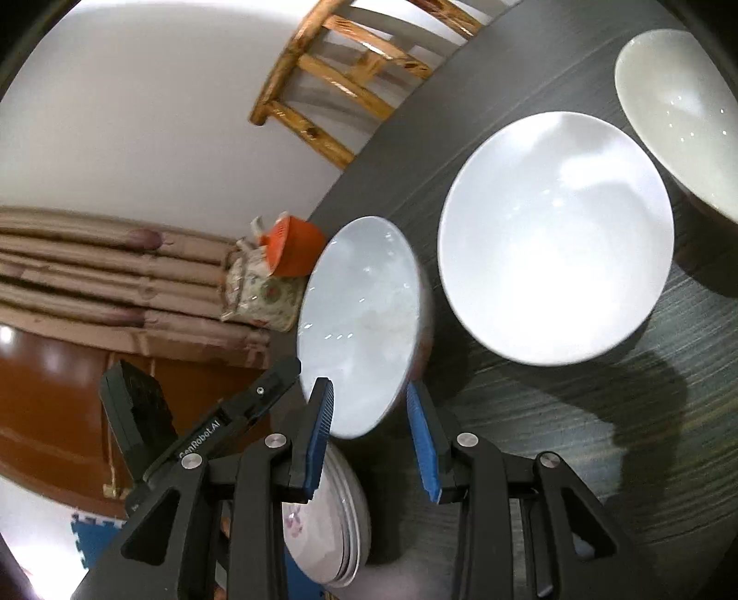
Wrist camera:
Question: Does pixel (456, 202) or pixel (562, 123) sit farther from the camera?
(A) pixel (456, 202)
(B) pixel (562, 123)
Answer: A

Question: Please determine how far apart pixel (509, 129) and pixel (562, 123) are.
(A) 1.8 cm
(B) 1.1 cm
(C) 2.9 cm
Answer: C

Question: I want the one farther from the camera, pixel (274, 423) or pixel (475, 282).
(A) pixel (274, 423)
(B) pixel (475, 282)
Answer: A

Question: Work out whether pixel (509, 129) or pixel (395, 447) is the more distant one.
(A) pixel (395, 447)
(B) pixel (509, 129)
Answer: A

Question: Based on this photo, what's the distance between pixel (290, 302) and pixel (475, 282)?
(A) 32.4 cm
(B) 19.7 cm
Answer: A

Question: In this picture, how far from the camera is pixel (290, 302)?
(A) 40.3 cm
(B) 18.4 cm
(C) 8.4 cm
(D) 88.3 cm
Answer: A

